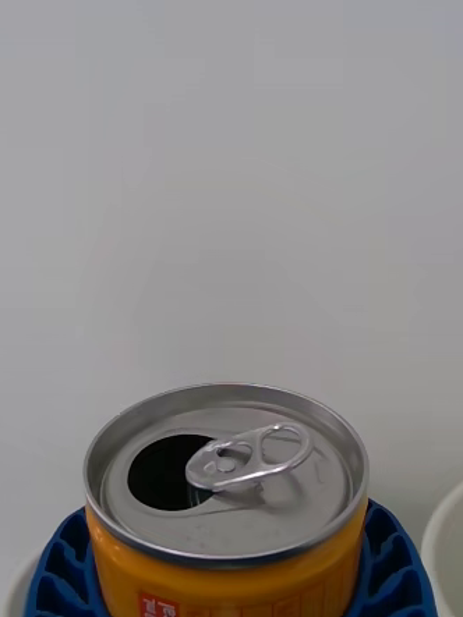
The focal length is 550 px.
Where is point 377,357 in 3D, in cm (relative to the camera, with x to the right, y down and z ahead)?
(9.2, 3.1, 34.5)

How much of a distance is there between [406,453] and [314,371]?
80mm

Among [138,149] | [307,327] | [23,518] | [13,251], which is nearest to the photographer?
[307,327]

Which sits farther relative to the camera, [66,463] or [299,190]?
[66,463]

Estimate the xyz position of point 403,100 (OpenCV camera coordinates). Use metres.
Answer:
(0.097, -0.117, 0.312)

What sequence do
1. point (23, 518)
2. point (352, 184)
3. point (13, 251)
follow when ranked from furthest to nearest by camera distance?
1. point (23, 518)
2. point (13, 251)
3. point (352, 184)

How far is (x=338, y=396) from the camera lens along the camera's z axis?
0.363 meters

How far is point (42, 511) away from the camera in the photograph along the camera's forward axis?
1.713 feet

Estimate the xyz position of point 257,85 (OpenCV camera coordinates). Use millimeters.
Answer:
(16, -139, 344)

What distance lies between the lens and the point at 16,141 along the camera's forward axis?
1.429ft

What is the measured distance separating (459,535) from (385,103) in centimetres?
23.8

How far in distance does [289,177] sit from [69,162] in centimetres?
17.8

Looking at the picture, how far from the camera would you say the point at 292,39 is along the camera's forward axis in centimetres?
32.9

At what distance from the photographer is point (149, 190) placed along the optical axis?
0.396 m

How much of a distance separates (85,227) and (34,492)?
26.9 centimetres

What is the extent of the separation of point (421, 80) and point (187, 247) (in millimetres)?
182

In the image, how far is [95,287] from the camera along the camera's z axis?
43.5cm

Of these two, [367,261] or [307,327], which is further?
[307,327]

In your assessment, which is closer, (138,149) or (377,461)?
(377,461)

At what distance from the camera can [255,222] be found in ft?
1.195

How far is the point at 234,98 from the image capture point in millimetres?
353

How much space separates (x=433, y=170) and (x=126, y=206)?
0.705ft

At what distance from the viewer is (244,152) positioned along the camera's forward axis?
1.174 feet
